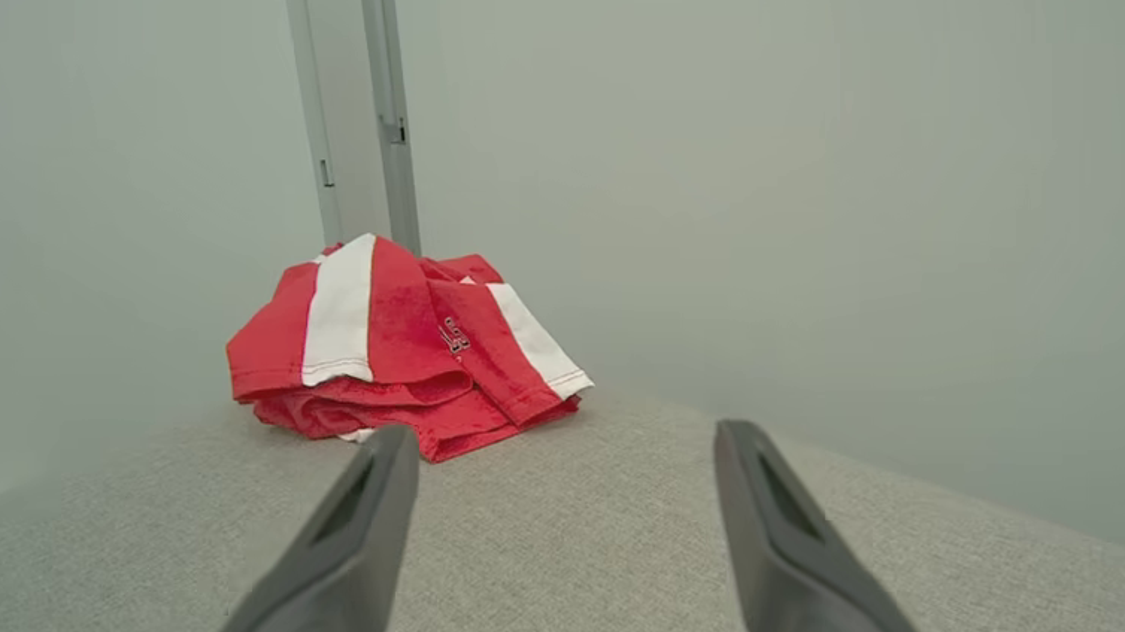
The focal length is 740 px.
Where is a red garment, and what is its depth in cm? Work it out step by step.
Pixel: (396, 339)
Opposite edges: (252, 318), (589, 384)
Apparent size = √((589 - 252)² + (384 - 318)²) = 343 px
Actual size ≈ 22.6 cm
Depth = focal length · actual size / apparent size = 740 · 22.6 / 343 = 48.8 cm
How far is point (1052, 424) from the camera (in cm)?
59.5
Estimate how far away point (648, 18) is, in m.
0.730
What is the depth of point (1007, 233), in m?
0.575
